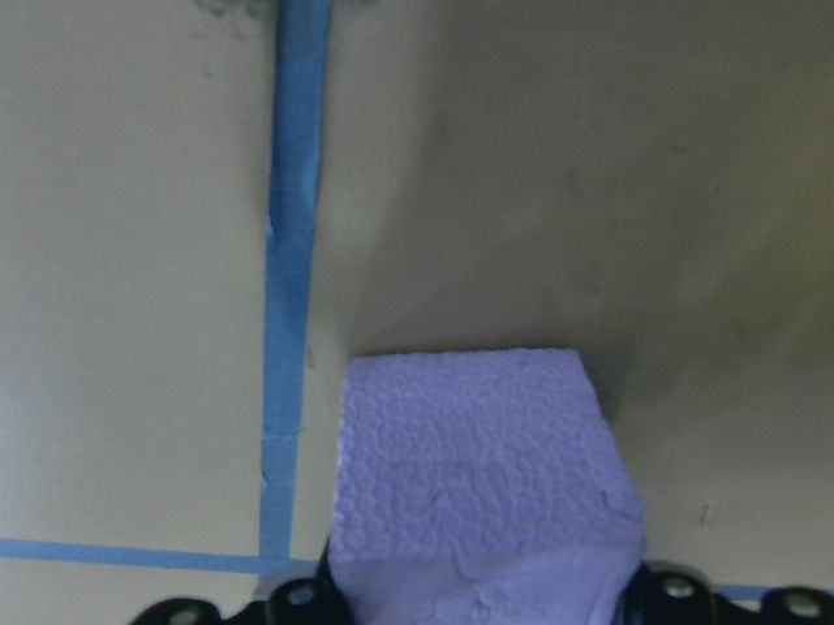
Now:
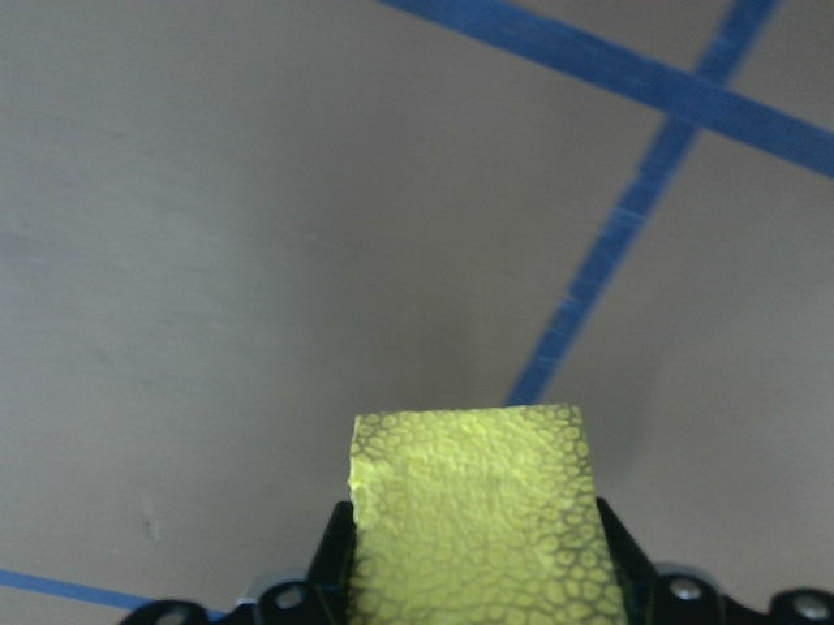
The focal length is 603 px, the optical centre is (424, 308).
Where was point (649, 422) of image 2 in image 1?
out of view
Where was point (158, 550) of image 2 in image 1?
[707, 538]
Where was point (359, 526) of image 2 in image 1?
moved
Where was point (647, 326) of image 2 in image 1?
out of view
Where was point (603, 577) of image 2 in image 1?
moved
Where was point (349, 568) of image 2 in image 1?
on the gripper
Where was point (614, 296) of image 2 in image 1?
out of view
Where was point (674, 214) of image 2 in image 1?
out of view
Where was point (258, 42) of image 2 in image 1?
out of view
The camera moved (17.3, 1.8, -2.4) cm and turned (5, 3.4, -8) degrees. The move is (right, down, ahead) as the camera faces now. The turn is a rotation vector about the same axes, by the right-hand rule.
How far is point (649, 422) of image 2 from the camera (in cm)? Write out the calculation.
In image 1: out of view, so can't triangulate
Depth by eye ~ 20.0 cm
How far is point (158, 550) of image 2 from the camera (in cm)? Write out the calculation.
In image 1: (707, 538)
Lens distortion: small
Without the rotation = (707, 538) rotated by (-5, -3.4, 8) degrees = (636, 630)
Shift in x = 636 - 158 = 478 px
Pixels from centre = 636 - 424 = 212 px
Depth = (focal length * move right - pixels from centre * move ahead) / shift = (603 * 17.3 - 212 * (-2.4)) / 478 = (10431.9 - (-508.8)) / 478 = 10940.7 / 478 = 22.9 cm
